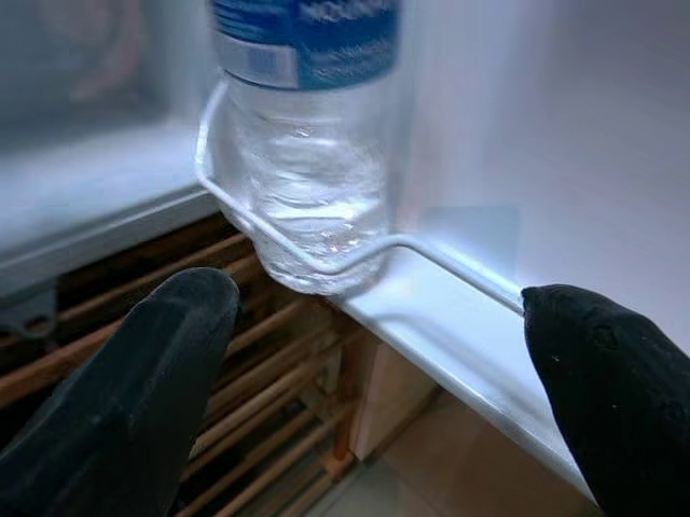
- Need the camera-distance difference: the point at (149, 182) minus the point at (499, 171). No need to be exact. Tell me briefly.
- 0.16 meters behind.
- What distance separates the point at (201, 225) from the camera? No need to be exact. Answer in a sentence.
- It's about 0.34 meters away.
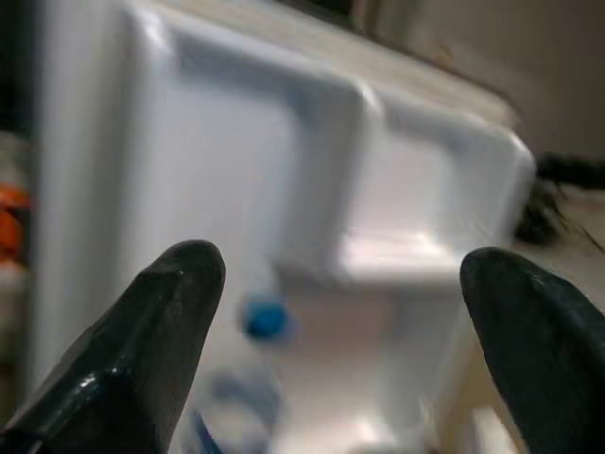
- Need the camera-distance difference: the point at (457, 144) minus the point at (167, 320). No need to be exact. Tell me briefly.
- 0.27 meters behind.
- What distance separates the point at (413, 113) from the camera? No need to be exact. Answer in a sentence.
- It's about 0.30 meters away.
